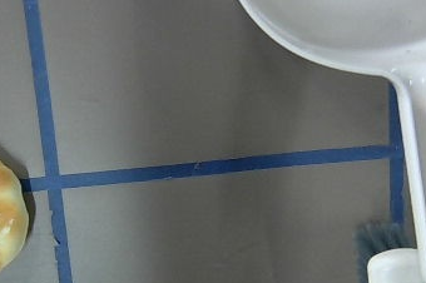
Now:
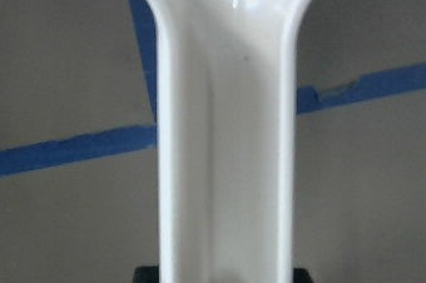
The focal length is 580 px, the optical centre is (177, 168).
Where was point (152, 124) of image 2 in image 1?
[387, 144]
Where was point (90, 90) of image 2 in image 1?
[361, 126]
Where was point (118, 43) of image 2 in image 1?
[379, 103]
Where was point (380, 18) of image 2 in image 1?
out of view
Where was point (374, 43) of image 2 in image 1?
out of view
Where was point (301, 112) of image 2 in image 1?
out of view
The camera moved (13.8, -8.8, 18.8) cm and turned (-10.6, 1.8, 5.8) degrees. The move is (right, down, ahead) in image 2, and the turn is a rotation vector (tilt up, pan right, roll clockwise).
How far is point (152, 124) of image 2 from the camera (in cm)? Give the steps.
In image 1: (387, 144)
Lens distortion: small
Without the rotation = (387, 144) rotated by (10.6, -1.8, -5.8) degrees = (363, 15)
Parallax in x = 363 - 152 = 211 px
Pixels from centre = 363 - 177 = 186 px
Depth = (focal length * move right - pixels from centre * move ahead) / parallax = (580 * 13.8 - 186 * 18.8) / 211 = (8004 - 3496.8) / 211 = 4507.2 / 211 = 21.4 cm
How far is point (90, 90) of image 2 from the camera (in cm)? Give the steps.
In image 1: (361, 126)
Lens distortion: small
Without the rotation = (361, 126) rotated by (10.6, -1.8, -5.8) degrees = (336, -2)
Parallax in x = 336 - 90 = 246 px
Pixels from centre = 336 - 177 = 159 px
Depth = (focal length * move right - pixels from centre * move ahead) / parallax = (580 * 13.8 - 159 * 18.8) / 246 = (8004 - 2989.2) / 246 = 5014.8 / 246 = 20.4 cm
